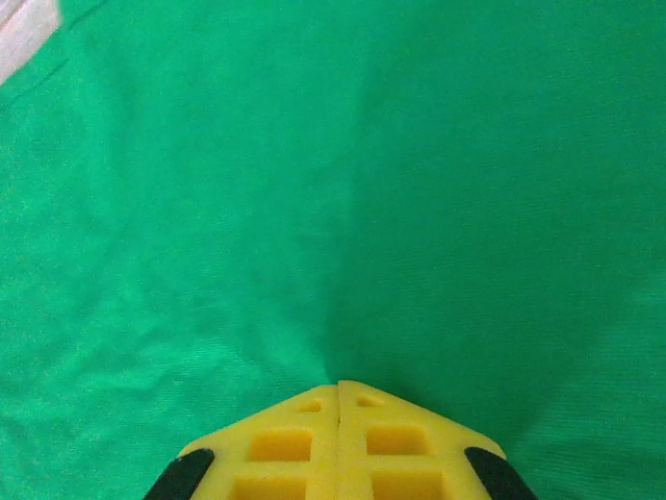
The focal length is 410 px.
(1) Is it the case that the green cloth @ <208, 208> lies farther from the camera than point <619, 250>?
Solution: Yes
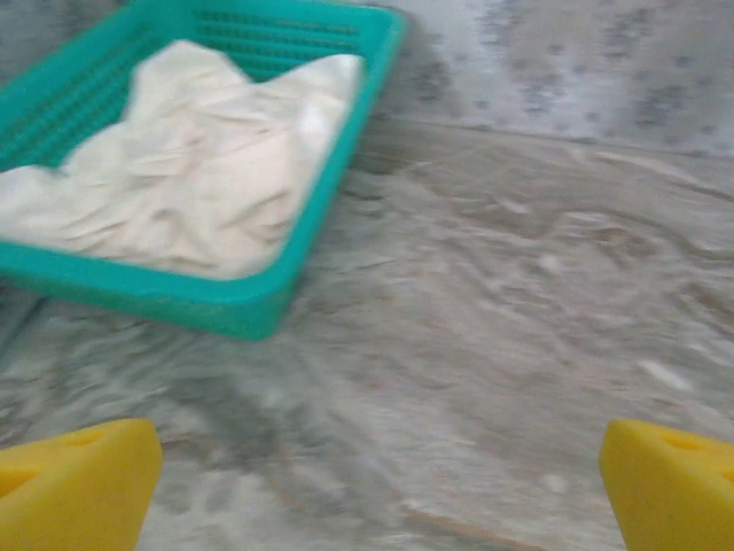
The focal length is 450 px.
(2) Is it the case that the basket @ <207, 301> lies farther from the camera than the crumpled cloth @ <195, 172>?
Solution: No
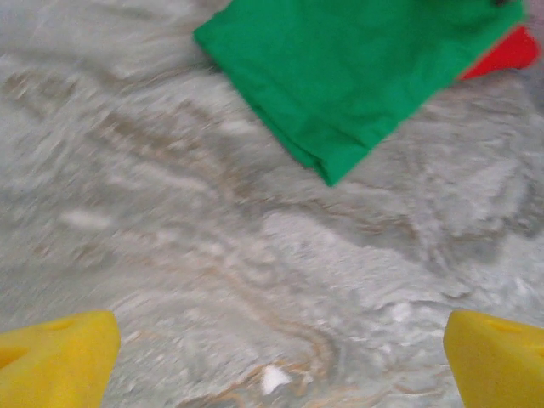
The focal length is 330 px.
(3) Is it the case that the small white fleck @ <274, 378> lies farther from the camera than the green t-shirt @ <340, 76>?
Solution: No
